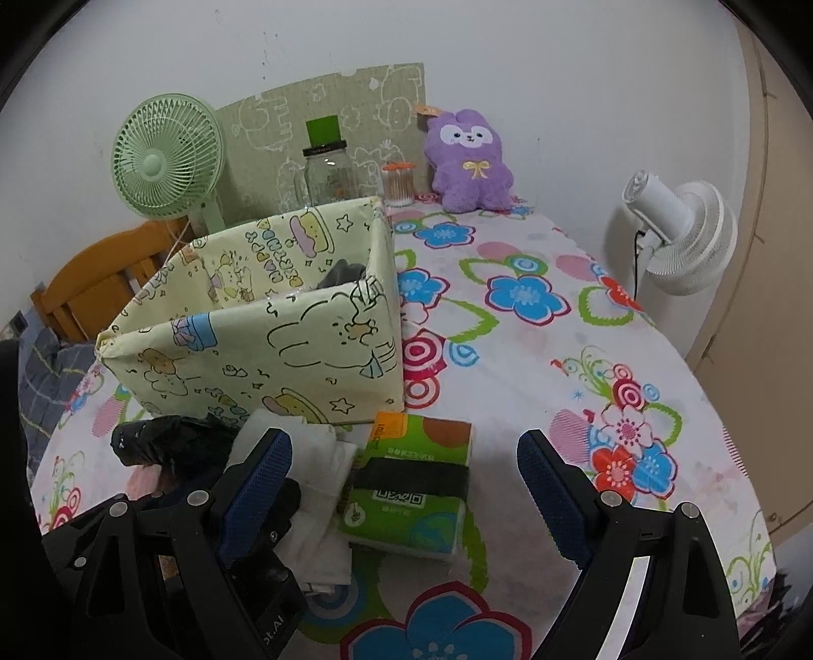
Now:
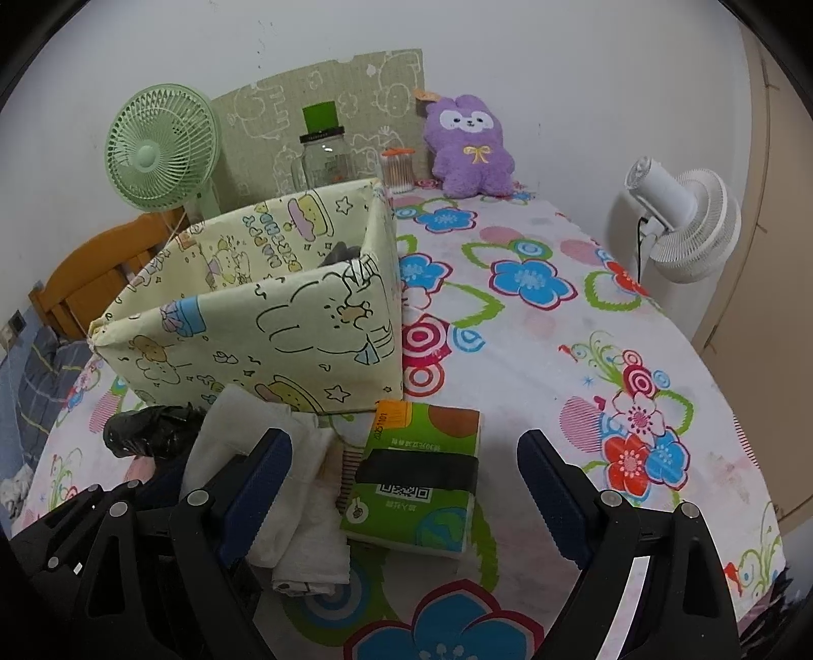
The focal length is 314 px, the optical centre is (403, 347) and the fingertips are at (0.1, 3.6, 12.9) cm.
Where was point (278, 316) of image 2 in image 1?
[288, 332]
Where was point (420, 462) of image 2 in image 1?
[414, 470]
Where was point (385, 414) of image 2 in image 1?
[383, 425]
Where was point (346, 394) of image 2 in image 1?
[350, 406]
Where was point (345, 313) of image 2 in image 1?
[352, 330]
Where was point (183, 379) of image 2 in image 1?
[190, 391]
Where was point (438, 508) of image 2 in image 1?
[431, 513]
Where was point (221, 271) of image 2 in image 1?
[223, 286]
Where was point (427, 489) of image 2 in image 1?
[420, 495]
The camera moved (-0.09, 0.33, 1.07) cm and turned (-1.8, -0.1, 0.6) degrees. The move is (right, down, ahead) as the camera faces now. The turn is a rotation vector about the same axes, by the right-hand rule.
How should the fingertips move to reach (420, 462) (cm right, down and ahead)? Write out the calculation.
Match in image 1: (414, 470)
Lens distortion: small
Without the rotation = (414, 470) rotated by (1.8, 0.1, -0.6) degrees = (416, 459)
Disparity in x = 416 - 420 = -4 px, too small to triangulate
Depth: about 13.2 cm
Right of the camera: about 0.7 cm
Down from the camera: about 5.0 cm
From the fingertips = (right, down, depth) - fingertips = (0.7, 5.0, 13.2) - (0.1, 3.6, 12.9) = (0.6, 1.4, 0.3) cm
Between the fingers? maybe
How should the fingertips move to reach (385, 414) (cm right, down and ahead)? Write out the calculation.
Match in image 1: (383, 425)
Lens distortion: small
Without the rotation = (383, 425) rotated by (1.8, 0.1, -0.6) degrees = (384, 415)
Disparity in x = 384 - 385 = -1 px, too small to triangulate
Depth: about 15.3 cm
Right of the camera = (x - centre x) * depth / focal length = (385 - 403) * 15.3 / 314 = -0.9 cm
Down from the camera = (y - centre y) * depth / focal length = (414 - 347) * 15.3 / 314 = 3.3 cm
From the fingertips = (right, down, depth) - fingertips = (-0.9, 3.3, 15.3) - (0.1, 3.6, 12.9) = (-1.0, -0.3, 2.4) cm
Between the fingers? no
